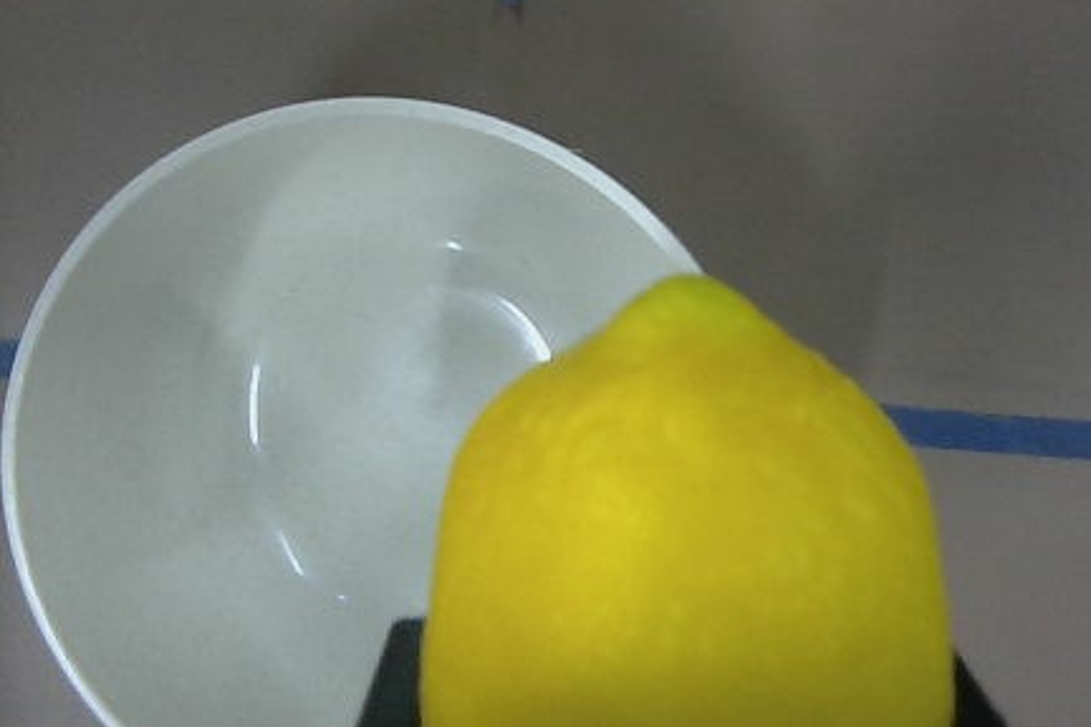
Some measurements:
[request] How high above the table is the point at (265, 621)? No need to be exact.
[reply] Its height is 3 cm.
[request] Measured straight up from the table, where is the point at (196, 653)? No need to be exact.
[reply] It's 5 cm up.
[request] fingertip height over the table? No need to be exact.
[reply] I'd estimate 14 cm.
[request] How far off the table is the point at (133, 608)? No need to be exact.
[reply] Its height is 5 cm.
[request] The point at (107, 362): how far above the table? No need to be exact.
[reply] It's 5 cm up.
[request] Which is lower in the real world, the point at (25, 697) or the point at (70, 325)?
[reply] It's the point at (25, 697).
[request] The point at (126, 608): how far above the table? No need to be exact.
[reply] It's 6 cm up.
